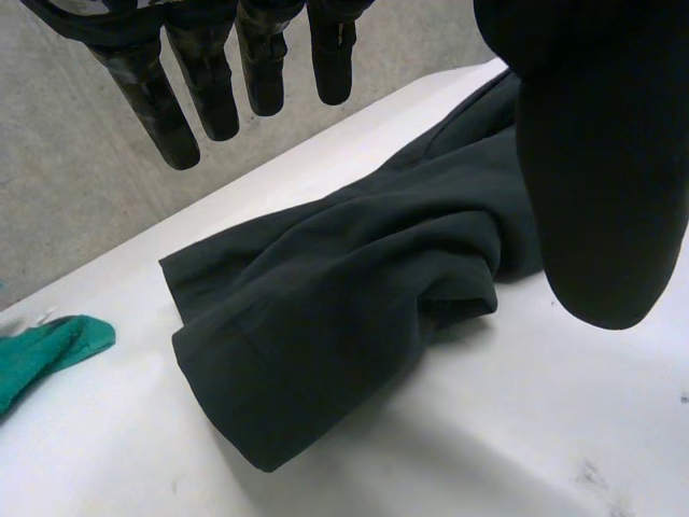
What depth would a depth sensor at the camera report for the surface at [240, 434]? Measure in m. Number only.
0.184
How much farther from the viewer is the surface at [192, 401] than the surface at [402, 349]? Measure in m. Number only.
0.069
Camera distance of the surface at [666, 476]? Measure in m. Number only.
0.141
From the camera, how far is the surface at [518, 414]? Measure in m. Number only.
0.178
Pick the nearer of the surface at [614, 336] and the surface at [582, 451].
surface at [582, 451]
Report the point-to-point distance between the surface at [402, 349] and the surface at [240, 434]. Measure in m. Number only.
0.080
